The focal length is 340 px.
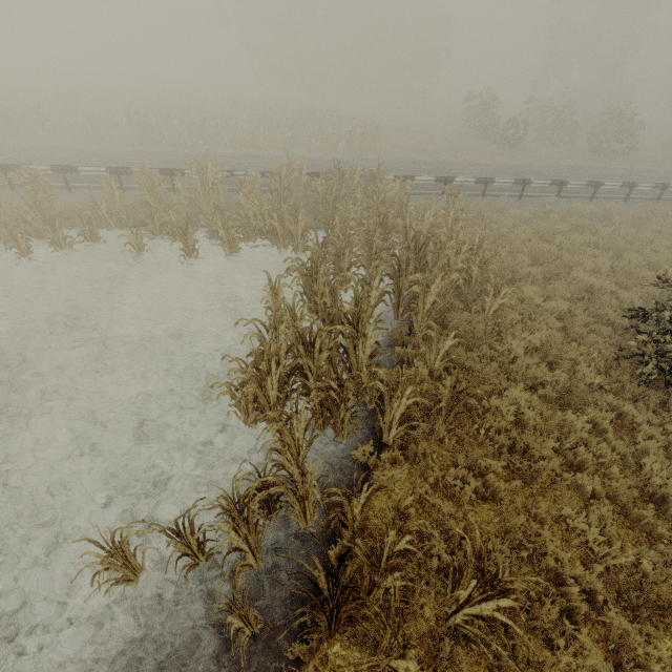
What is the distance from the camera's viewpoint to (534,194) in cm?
1712

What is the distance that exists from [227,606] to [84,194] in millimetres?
16132

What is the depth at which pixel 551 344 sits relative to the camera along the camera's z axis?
734 cm

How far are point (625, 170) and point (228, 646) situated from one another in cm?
3179

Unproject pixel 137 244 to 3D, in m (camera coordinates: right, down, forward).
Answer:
(-6.13, -2.83, 10.34)

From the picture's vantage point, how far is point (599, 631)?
3.93m

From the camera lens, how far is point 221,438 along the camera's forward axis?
232 inches

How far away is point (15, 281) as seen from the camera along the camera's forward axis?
9.85 meters

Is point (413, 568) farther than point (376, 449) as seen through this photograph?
No

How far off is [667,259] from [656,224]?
13.4ft

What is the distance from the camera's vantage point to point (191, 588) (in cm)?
415

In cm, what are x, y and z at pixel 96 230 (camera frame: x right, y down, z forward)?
(-773, -340, 1082)

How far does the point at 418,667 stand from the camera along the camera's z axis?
3604mm

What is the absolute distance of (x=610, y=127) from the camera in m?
26.7

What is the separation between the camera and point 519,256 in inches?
423

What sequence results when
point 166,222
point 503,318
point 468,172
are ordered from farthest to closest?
point 468,172, point 166,222, point 503,318

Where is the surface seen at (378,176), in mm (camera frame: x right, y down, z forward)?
(1624, -6073, 12828)

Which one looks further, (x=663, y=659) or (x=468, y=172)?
(x=468, y=172)

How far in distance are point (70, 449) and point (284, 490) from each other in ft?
14.4

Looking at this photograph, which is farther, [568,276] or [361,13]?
[361,13]

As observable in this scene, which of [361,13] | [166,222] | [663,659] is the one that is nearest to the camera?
[663,659]

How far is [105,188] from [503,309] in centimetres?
1300
